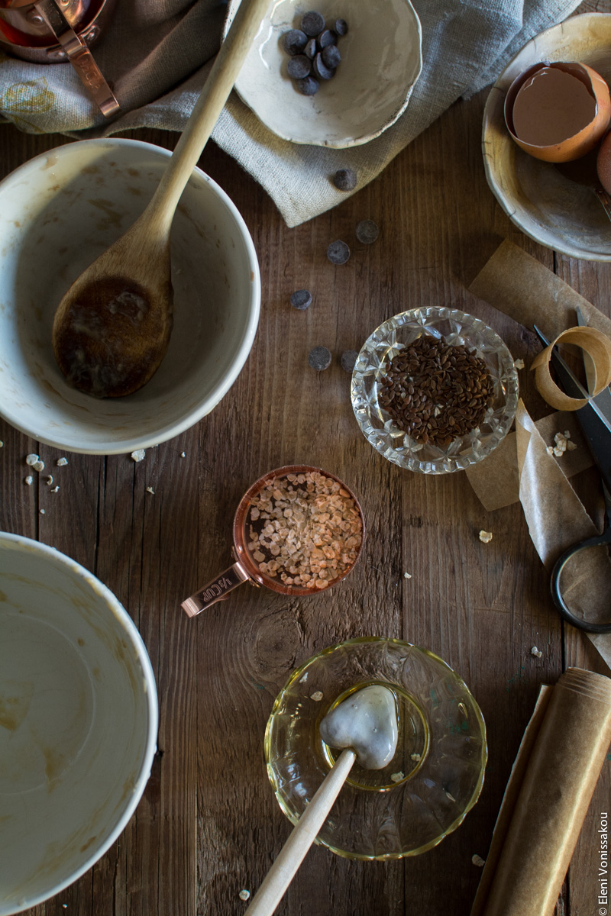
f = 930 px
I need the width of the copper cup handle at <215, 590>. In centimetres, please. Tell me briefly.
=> Around 1.0 cm across.
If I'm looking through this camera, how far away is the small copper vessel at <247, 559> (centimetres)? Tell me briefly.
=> Maybe 42.8 cm.
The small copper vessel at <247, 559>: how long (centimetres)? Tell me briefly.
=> Around 9.2 cm long.
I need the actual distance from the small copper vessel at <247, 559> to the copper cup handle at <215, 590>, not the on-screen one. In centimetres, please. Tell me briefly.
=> Straight line: 2.1 cm.
